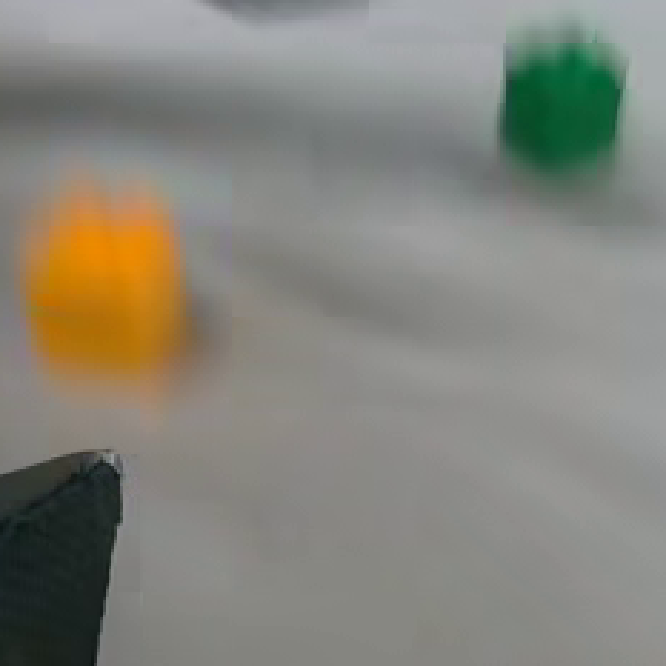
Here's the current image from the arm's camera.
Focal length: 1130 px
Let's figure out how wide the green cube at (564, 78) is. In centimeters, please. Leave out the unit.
4

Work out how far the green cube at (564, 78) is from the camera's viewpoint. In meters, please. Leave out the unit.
0.37

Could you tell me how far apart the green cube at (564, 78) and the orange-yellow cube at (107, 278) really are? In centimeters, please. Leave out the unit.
17

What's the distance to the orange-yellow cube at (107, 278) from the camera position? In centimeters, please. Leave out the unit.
28

